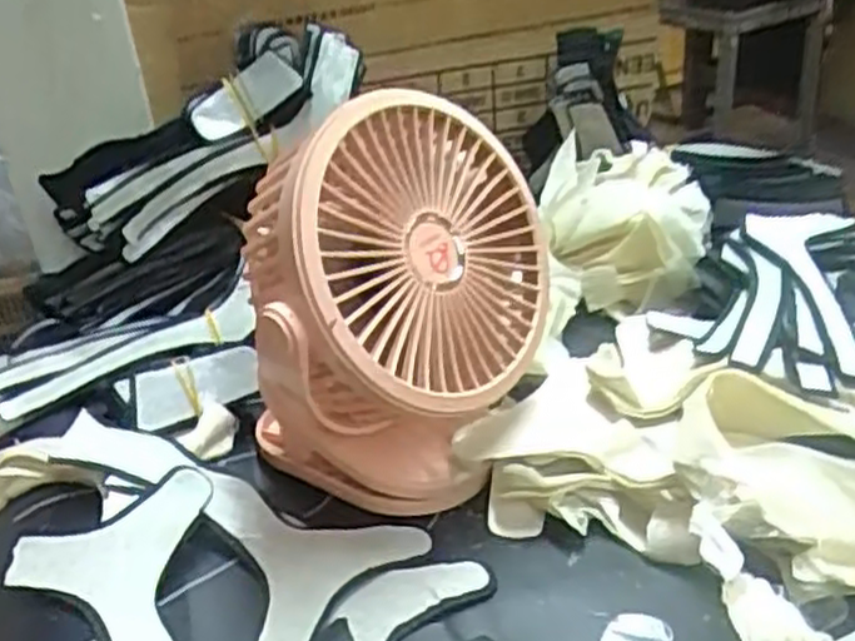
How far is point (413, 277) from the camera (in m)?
0.354
